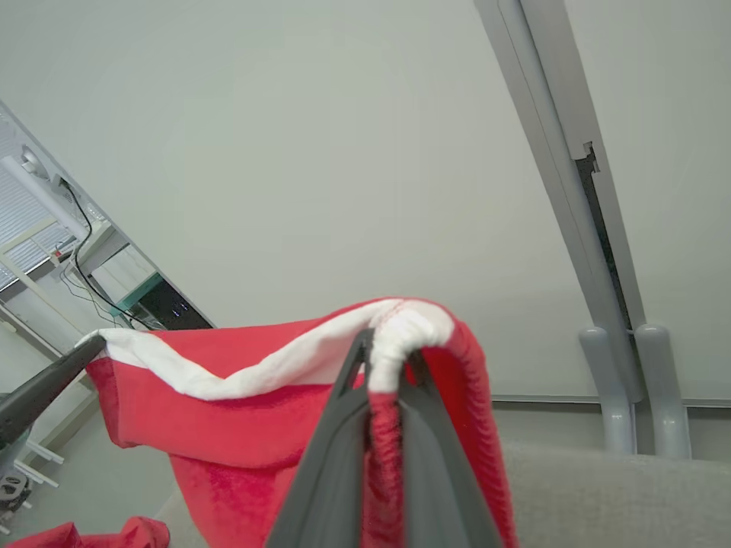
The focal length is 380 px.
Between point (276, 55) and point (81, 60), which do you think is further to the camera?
point (81, 60)

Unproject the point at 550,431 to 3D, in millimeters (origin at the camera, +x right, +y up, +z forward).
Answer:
(316, -268, 606)

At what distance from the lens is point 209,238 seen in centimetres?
82.1

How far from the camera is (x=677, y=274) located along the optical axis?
40.3 centimetres

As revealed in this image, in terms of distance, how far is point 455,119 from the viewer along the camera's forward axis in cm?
42.8

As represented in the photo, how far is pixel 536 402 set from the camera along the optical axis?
66.1cm

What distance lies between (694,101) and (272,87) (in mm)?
463

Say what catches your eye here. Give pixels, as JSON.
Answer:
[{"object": "gathered waistband", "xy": [409, 327]}]

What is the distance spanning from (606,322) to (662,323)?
62 millimetres

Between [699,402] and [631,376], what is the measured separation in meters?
0.091

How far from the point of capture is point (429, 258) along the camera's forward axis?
567mm

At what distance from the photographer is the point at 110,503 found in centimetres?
138.4

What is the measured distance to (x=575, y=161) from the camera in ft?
1.303

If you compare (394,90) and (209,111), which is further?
(209,111)

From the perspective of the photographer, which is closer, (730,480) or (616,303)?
(730,480)

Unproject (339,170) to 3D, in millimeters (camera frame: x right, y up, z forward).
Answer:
(-37, 145, 548)

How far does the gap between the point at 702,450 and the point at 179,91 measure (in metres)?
0.915

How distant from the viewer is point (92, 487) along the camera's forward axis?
1.587 metres
